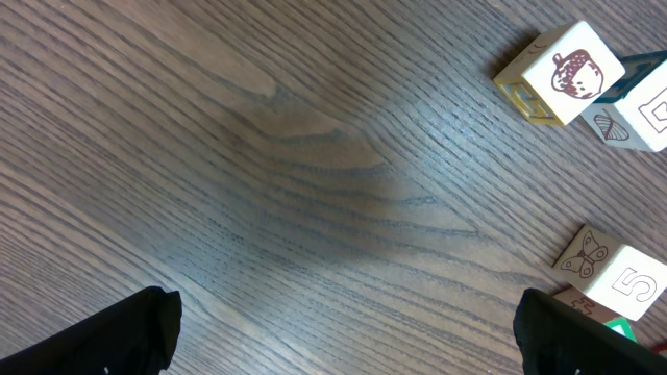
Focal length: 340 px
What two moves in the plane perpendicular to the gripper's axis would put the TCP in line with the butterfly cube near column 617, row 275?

Right: 0.135 meters, down: 0.034 meters

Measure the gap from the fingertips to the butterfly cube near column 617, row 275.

Around 0.149 meters

